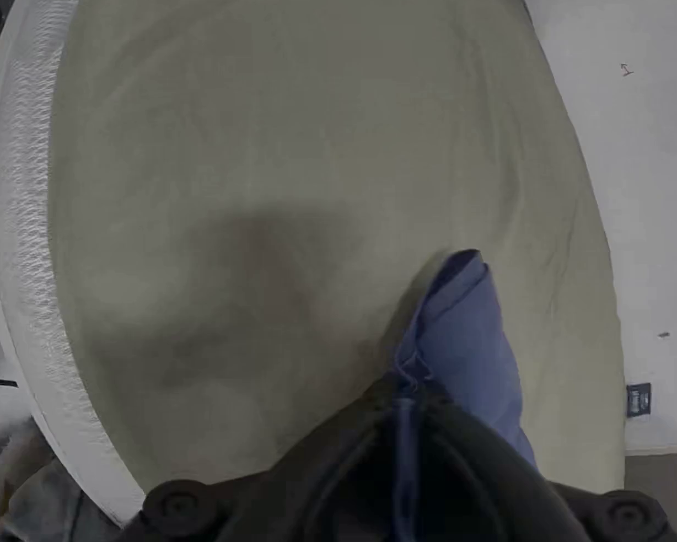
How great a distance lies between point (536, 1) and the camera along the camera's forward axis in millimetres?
694

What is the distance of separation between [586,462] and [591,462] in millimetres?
58

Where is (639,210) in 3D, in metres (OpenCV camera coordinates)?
(0.980, -0.195, 0.685)

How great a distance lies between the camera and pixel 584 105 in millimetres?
727

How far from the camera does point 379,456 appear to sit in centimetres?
7.9

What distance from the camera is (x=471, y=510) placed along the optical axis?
0.055 metres

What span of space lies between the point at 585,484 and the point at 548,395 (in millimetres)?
330

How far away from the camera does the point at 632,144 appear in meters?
0.642

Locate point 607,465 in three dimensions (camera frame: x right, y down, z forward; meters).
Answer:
(0.601, 0.493, 0.458)

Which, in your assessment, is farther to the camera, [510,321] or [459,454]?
[510,321]

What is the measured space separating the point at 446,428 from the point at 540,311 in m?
0.229

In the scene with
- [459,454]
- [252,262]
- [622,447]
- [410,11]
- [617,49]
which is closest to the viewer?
[459,454]

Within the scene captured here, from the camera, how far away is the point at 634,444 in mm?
822

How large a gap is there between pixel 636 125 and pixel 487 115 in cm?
94.9

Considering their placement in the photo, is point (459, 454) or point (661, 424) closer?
point (459, 454)

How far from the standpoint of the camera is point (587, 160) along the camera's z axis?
0.780m

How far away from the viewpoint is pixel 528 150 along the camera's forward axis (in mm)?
288

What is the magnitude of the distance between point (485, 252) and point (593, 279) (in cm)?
45.3

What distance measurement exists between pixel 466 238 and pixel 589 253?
0.466 meters

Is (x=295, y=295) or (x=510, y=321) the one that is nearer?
(x=295, y=295)

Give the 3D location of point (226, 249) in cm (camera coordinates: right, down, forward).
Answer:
(-4.6, -0.8, 12.3)

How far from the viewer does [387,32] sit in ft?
0.570

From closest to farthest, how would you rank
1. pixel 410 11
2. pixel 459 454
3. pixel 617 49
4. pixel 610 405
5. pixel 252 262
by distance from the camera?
pixel 459 454 → pixel 252 262 → pixel 410 11 → pixel 610 405 → pixel 617 49
